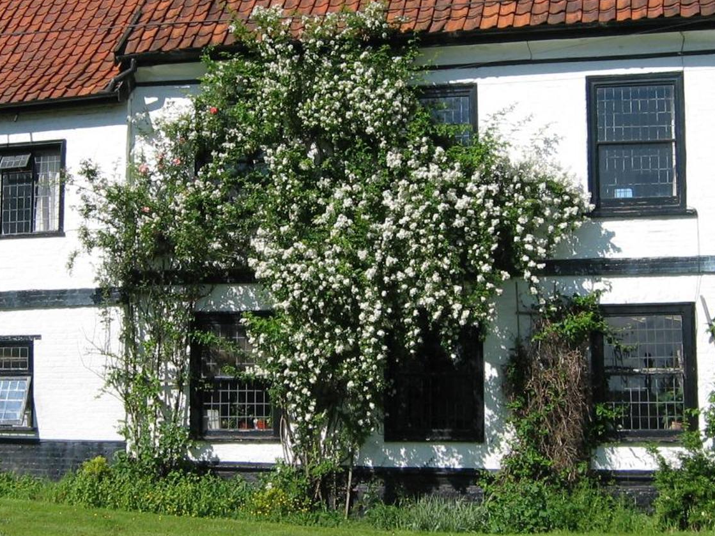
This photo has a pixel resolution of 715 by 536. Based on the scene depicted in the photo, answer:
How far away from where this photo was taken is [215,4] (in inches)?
604

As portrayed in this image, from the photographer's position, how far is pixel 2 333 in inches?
592

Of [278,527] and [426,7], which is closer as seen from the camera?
[278,527]

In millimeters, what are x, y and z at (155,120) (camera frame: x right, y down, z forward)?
(-2666, -1949, 14587)

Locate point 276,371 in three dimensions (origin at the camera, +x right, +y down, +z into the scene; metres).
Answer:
(-0.96, 1.22, 13.08)

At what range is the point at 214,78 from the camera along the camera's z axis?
1407cm

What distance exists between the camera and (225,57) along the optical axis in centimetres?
1447

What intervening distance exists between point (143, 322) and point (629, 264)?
6104 millimetres

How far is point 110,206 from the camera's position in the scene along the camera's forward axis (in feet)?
46.4

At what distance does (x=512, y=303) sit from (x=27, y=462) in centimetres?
674

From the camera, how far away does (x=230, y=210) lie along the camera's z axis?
1360 cm

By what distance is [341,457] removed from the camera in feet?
44.0

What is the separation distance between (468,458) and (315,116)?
4469 mm

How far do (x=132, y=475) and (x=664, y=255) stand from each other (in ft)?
22.9

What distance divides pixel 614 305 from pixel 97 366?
6626 millimetres

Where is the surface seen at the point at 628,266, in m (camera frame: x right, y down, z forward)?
(3.19, -0.02, 13.18)

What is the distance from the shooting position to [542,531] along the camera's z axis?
12.3m

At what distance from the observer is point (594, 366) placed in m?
13.1

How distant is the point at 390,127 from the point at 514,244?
2.02 metres
